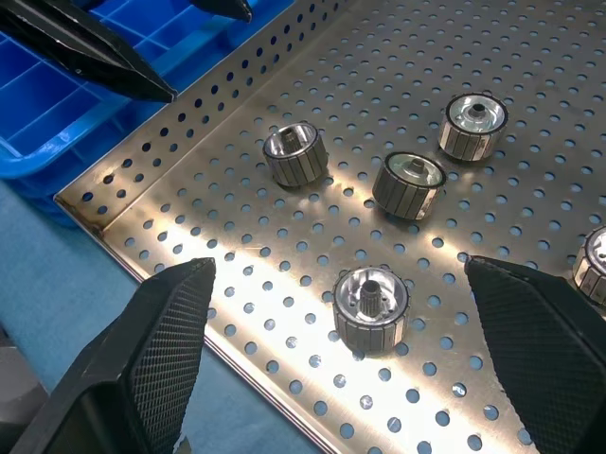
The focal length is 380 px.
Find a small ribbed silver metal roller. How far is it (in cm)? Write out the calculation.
Pixel: (294, 150)
Edges: (284, 128), (308, 182)
Size in pixels = sqrt((308 - 284)^2 + (182 - 128)^2) = 59 px
Real size ≈ 3.8 cm
Distance = focal length * real size / size in pixels = 380 * 3.8 / 59 = 24.5 cm
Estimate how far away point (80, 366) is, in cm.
6.0
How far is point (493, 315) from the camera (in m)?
0.089
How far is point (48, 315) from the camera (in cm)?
22.3
